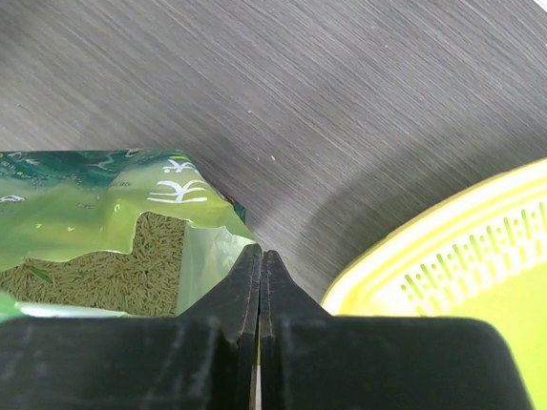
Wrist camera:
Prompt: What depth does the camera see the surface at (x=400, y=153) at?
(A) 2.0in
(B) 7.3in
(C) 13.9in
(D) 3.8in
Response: C

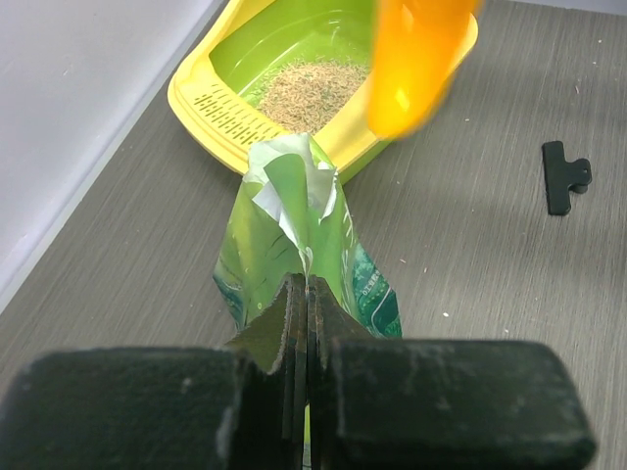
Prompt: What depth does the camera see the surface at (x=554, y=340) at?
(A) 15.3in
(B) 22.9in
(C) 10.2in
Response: A

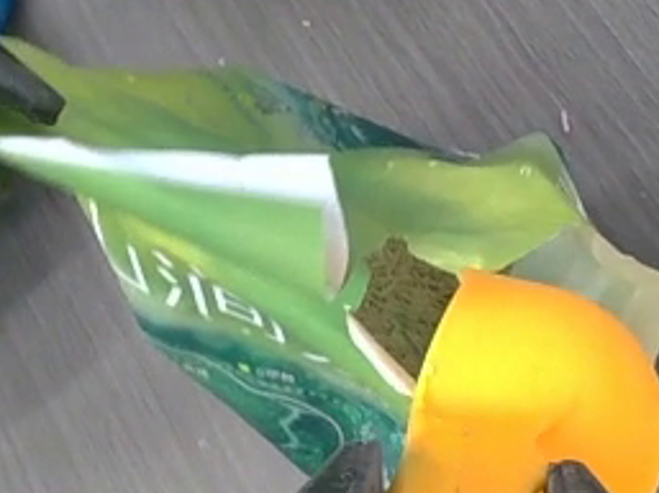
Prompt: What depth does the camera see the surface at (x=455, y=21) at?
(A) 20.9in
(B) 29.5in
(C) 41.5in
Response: A

